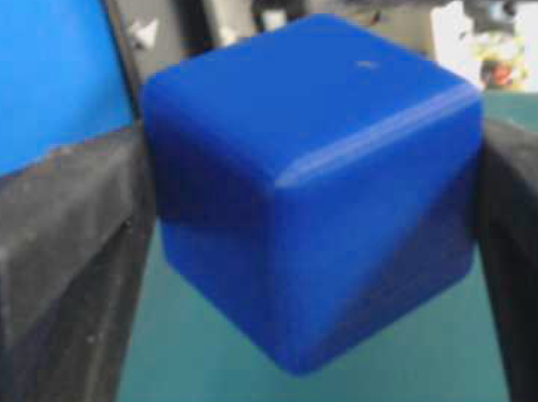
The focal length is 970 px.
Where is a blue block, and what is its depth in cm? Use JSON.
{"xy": [314, 147], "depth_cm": 12.2}
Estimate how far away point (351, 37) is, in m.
0.152
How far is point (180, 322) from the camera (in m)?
0.653
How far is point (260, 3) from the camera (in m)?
2.419
